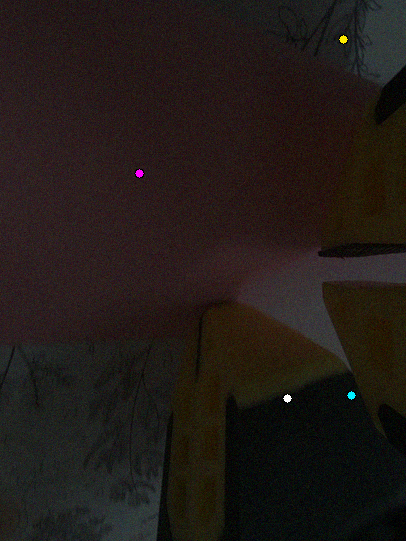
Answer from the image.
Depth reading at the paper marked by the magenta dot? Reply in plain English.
Depth: 3.2 in.

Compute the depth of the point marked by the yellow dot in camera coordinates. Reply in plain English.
3.3 in from the camera.

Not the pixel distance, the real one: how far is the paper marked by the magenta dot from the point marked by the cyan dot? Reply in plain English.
It comes to 3.0 in.

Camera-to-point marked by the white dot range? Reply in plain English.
Around 3.2 in.

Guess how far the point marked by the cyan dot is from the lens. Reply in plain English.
Roughly 3.5 in.

